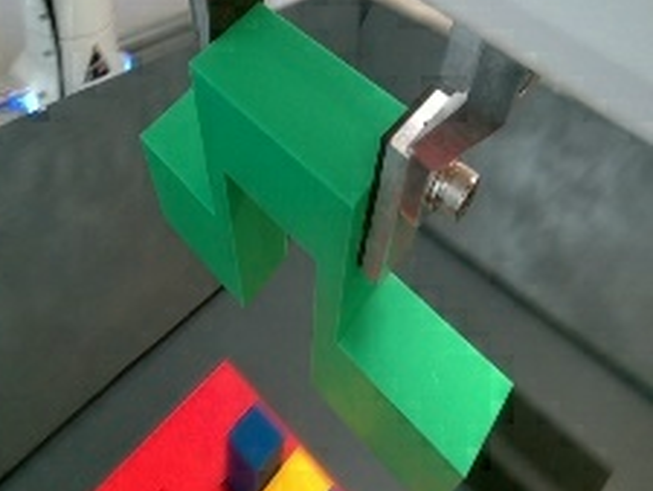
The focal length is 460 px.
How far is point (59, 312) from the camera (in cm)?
42.5
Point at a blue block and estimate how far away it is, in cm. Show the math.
Pixel: (253, 443)
Edges: (230, 485), (272, 423)
Span in the image = √((272 − 230)² + (485 − 423)²) = 75 px
Physical span ≈ 5.1 cm
Distance = focal length × physical span ÷ span in the image = 460 × 5.1 ÷ 75 = 31.3 cm
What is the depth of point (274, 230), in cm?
20.9
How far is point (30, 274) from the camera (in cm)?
41.1
